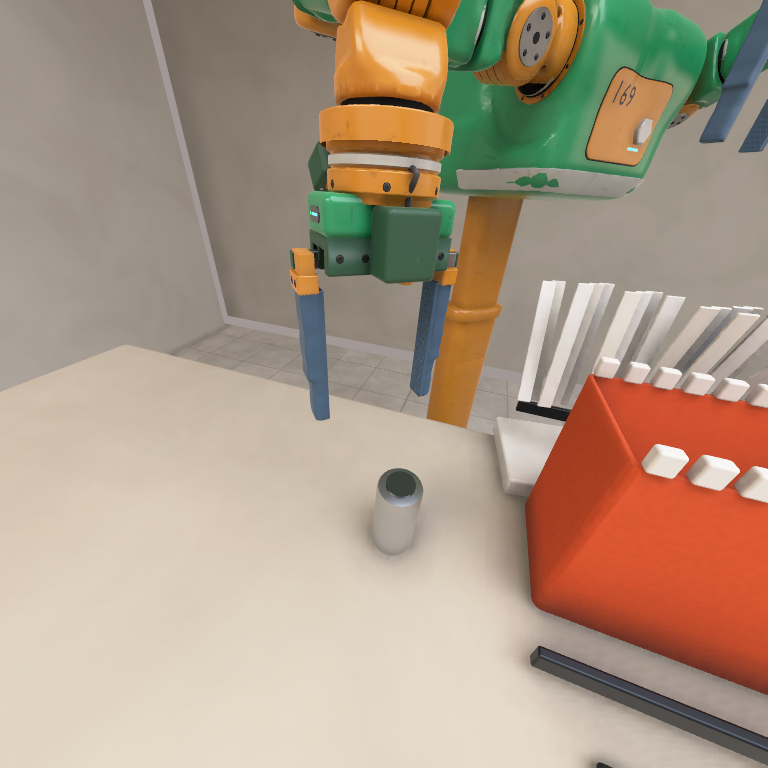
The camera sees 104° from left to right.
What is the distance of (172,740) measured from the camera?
0.654 feet

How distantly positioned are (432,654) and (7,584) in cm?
38.6

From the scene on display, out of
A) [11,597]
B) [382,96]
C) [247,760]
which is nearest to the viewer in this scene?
[382,96]

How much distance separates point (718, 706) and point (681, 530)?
177 millimetres

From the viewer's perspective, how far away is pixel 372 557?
1.004ft

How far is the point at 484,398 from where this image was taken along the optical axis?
1.872m

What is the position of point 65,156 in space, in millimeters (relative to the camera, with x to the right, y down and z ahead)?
(-1529, -1092, 1423)

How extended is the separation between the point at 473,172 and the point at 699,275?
1915 mm

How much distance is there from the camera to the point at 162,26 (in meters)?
1.822

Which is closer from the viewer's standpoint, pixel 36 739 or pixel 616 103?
pixel 36 739

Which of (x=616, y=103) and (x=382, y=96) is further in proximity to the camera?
(x=616, y=103)

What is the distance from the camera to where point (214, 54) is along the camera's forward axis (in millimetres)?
1807

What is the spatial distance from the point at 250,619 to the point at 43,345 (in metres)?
2.061

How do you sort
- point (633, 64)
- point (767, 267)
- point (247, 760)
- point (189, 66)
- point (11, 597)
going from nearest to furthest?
point (247, 760), point (11, 597), point (633, 64), point (767, 267), point (189, 66)

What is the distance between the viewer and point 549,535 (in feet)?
0.884

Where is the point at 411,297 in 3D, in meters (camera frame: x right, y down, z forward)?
(0.201, -0.631, 2.162)

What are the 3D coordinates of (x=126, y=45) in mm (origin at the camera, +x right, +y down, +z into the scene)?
(-1343, -1765, 1546)

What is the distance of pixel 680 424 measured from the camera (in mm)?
262

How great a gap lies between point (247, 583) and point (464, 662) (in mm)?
202

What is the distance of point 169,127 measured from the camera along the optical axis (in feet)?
5.966

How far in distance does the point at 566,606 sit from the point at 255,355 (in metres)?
2.271

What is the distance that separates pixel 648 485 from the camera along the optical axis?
0.575ft

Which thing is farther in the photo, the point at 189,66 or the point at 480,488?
the point at 189,66
